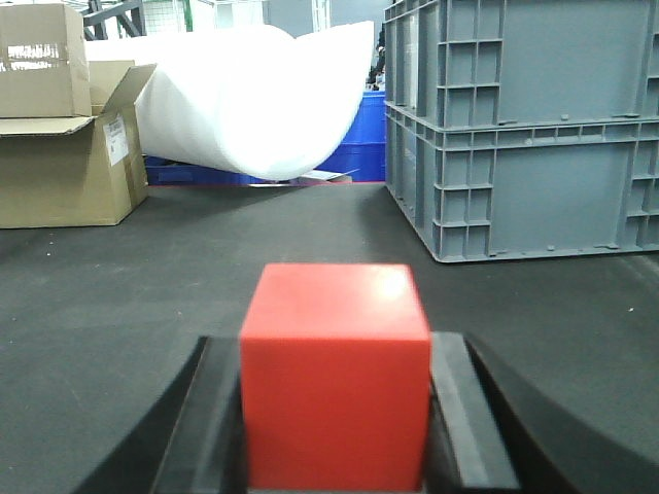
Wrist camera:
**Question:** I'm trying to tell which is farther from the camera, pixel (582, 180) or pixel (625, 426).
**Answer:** pixel (582, 180)

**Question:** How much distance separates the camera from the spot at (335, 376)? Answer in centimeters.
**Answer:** 8.7

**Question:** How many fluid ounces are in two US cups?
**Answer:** 16 fluid ounces

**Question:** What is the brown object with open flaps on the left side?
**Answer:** It is an open cardboard box.

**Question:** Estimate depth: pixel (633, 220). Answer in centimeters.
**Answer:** 84.9

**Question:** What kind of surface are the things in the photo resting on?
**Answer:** A dark, flat, scuffed surface

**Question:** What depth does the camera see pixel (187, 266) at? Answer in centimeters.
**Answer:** 90.7

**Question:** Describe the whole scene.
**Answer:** A red block sits in the foreground between the dark, blurred jaws of a gripper. Behind it, a dark work surface holds cardboard boxes on the left and stacked grey plastic crates on the right. A large roll of white material and some blue containers are visible at the back.

